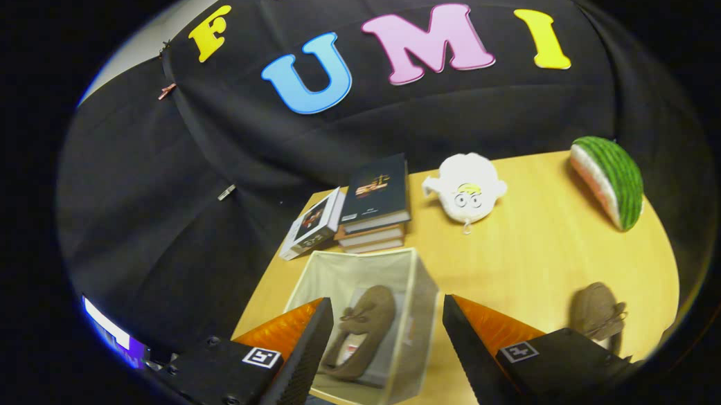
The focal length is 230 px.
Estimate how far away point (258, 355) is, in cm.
6.2
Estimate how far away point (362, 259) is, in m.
0.340
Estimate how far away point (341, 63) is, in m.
0.580
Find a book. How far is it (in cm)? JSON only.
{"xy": [377, 200], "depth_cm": 51.6}
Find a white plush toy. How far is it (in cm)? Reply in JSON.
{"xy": [469, 188], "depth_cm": 47.0}
